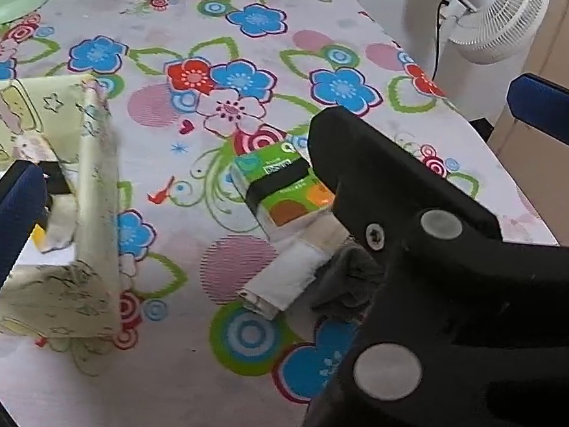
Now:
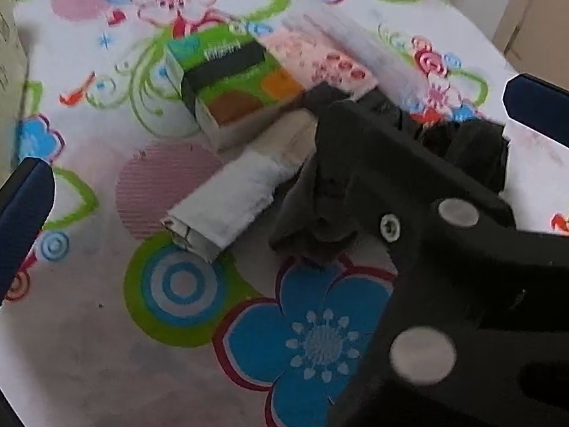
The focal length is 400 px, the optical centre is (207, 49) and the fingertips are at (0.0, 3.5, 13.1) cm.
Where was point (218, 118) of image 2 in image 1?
[277, 221]
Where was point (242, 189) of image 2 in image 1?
[294, 270]
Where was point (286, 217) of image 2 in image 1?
[324, 290]
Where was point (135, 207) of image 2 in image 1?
[214, 282]
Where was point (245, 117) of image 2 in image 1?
[296, 220]
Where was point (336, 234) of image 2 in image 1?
[357, 302]
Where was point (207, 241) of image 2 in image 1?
[273, 306]
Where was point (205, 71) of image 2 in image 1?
[265, 183]
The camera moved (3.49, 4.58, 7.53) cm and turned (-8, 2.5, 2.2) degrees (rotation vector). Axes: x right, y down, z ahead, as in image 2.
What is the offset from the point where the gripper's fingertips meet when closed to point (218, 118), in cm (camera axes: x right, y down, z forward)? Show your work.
In image 1: (277, 221)
Lens distortion: too large to triangulate
Depth ≈ 19.8 cm
Right of the camera = (x - centre x) × depth / focal length = (218 - 207) × 19.8 / 400 = 0.5 cm
Down from the camera = (y - centre y) × depth / focal length = (118 - 49) × 19.8 / 400 = 3.4 cm
From the fingertips = (right, down, depth) - fingertips = (0.5, 3.4, 19.8) - (0.0, 3.5, 13.1) = (0.5, -0.1, 6.7) cm
Between the fingers? no
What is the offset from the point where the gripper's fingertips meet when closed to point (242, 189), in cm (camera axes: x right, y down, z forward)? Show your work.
In image 1: (294, 270)
Lens distortion: too large to triangulate
Depth ≈ 16.8 cm
Right of the camera ≈ 1.6 cm
Down from the camera ≈ 6.1 cm
From the fingertips = (right, down, depth) - fingertips = (1.6, 6.1, 16.8) - (0.0, 3.5, 13.1) = (1.6, 2.6, 3.7) cm
Between the fingers? no
